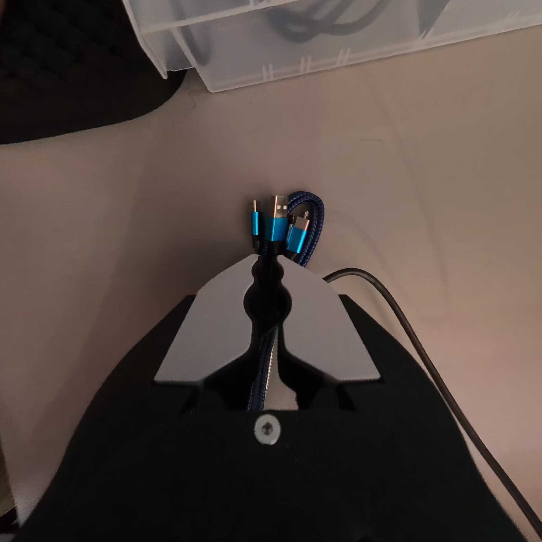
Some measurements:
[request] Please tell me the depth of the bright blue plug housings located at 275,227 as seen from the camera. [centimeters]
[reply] 14.4cm
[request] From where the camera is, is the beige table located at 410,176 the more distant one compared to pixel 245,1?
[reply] yes
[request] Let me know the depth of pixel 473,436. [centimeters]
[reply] 15.1cm
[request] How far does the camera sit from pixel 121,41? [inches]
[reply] 5.3in
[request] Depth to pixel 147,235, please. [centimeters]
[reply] 15.9cm
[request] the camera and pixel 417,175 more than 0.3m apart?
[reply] no
